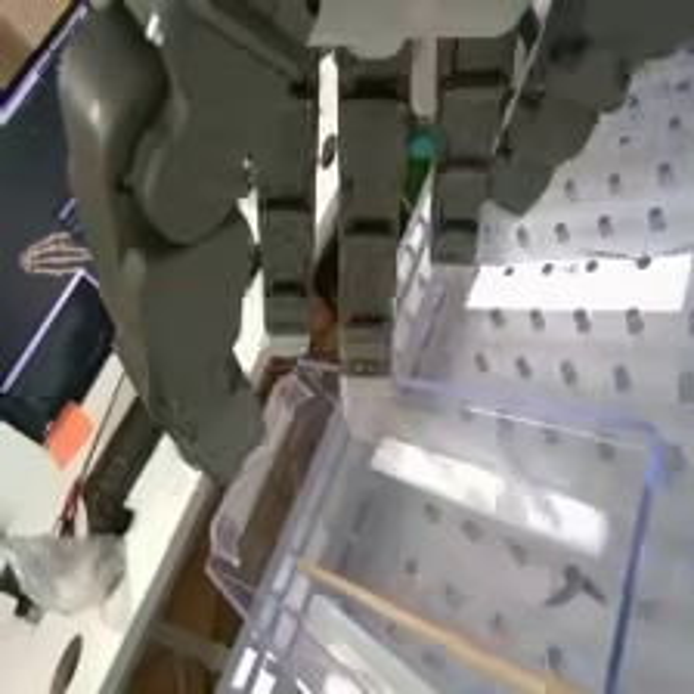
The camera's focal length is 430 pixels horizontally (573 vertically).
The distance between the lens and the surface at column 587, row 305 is 22.0 centimeters.
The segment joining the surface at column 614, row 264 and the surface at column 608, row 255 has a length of 0.7 centimeters.
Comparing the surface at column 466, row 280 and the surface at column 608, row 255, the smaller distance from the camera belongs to the surface at column 608, row 255.
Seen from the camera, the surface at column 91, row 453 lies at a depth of 86.5 centimeters.
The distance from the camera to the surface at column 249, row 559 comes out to 23.8 centimeters.
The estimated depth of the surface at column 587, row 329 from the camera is 21.4 centimeters.
